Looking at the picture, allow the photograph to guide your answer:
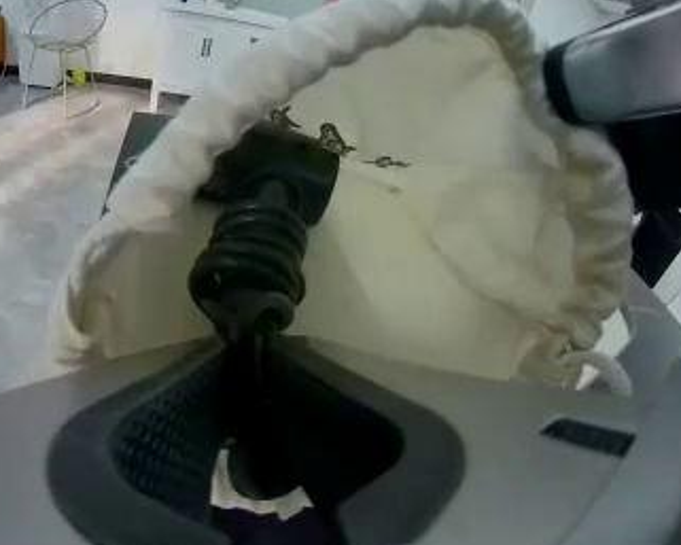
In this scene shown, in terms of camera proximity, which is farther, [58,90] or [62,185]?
[58,90]

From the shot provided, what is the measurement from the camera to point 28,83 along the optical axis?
1.284 meters

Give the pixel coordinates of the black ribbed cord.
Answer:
[251,257]

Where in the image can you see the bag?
(461, 185)

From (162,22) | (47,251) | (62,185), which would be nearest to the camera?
(47,251)

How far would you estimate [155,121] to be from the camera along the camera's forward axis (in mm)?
289

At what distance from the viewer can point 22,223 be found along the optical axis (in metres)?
0.804

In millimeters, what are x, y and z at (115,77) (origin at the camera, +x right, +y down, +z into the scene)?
(-1720, -1498, 1754)

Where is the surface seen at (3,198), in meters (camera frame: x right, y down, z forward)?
(-1.335, -0.216, 0.802)

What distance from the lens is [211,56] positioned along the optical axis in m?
1.649

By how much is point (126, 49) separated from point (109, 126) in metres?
0.883

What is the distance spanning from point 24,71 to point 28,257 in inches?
72.56

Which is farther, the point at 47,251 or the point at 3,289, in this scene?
the point at 47,251

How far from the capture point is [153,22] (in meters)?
1.581

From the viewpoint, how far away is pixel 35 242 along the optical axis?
2.629ft

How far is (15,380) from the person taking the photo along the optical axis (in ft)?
1.875

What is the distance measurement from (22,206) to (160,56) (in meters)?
1.376

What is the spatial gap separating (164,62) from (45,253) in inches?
60.80

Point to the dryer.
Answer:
[283, 168]

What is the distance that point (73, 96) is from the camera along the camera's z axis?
1.456 m
